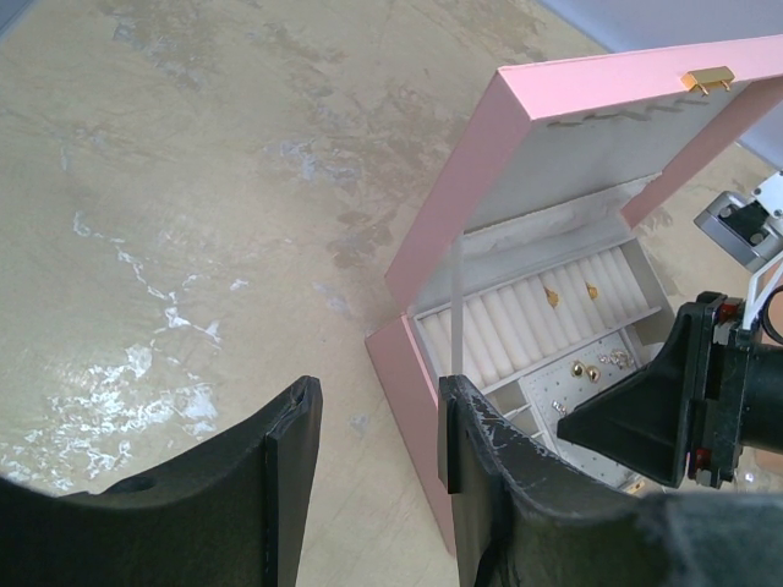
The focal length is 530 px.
axial distance tip to the pink box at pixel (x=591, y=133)	16.5 cm
axial distance tip to the lid at pixel (x=606, y=104)	11.8 cm
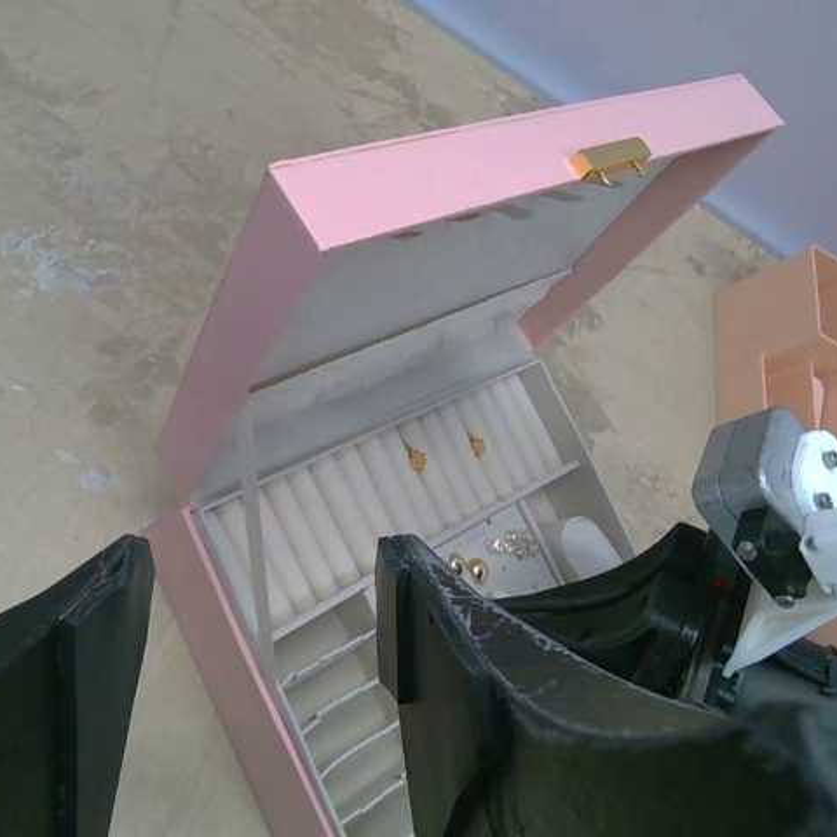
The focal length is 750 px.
axial distance tip to the pink box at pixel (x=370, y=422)	16.9 cm
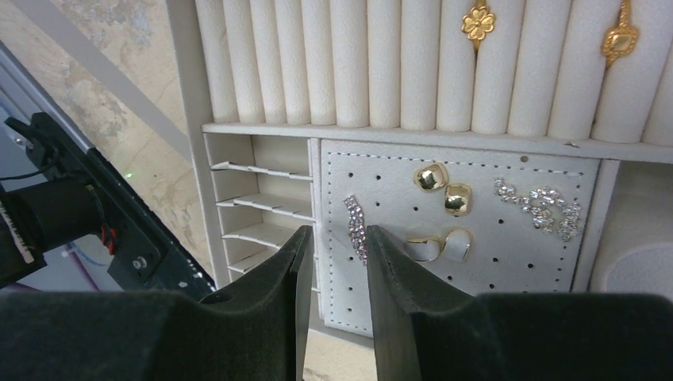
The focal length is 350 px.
axial distance tip to the silvery sparkly strip at pixel (x=356, y=214)	0.7 cm
